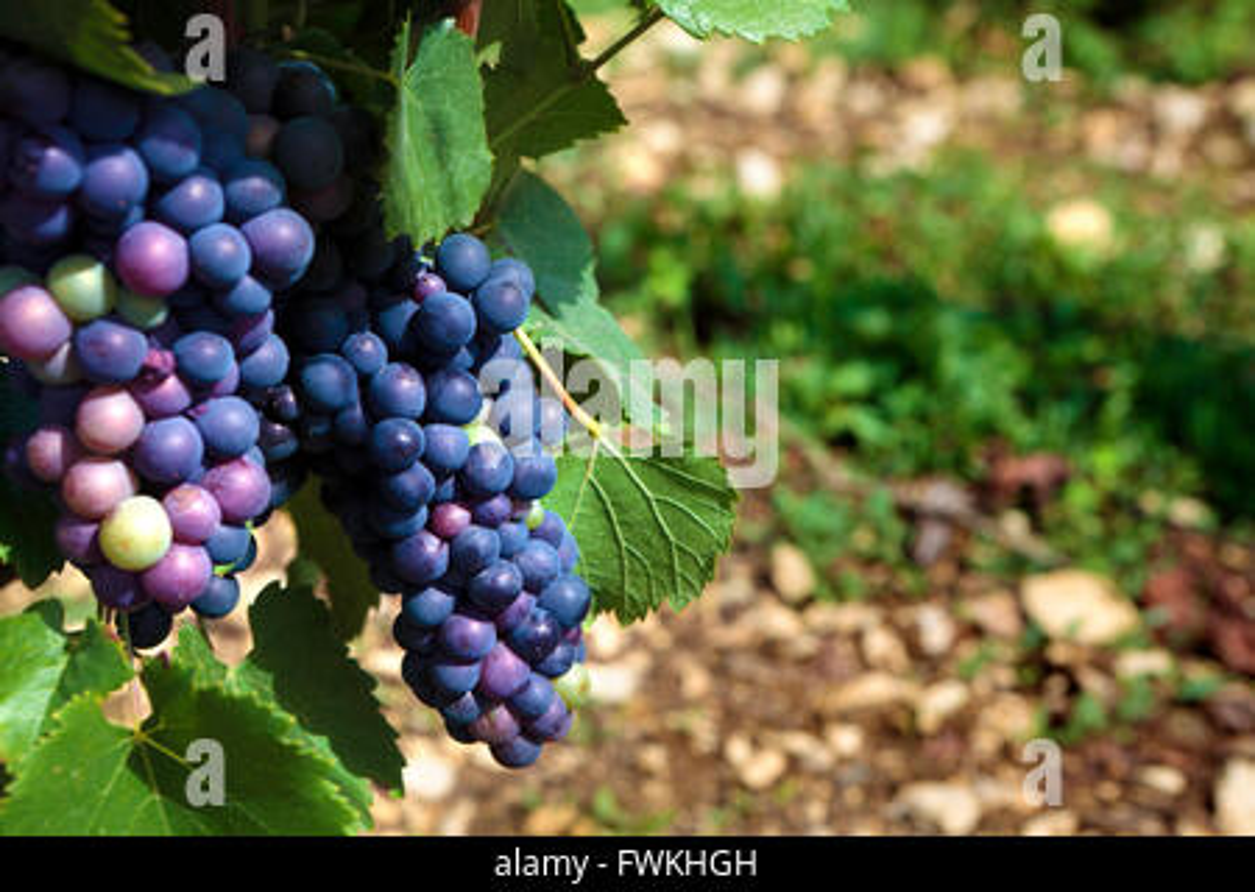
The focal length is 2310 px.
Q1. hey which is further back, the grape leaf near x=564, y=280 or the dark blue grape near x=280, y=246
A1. the grape leaf

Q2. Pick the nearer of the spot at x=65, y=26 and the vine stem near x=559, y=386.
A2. the spot at x=65, y=26

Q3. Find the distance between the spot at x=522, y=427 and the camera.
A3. 19.8 inches

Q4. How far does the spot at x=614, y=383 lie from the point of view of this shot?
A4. 21.3 inches

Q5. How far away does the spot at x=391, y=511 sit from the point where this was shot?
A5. 19.2 inches

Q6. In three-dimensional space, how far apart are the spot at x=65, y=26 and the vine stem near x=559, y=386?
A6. 5.8 inches

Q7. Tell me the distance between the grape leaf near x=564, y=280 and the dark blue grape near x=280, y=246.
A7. 4.8 inches

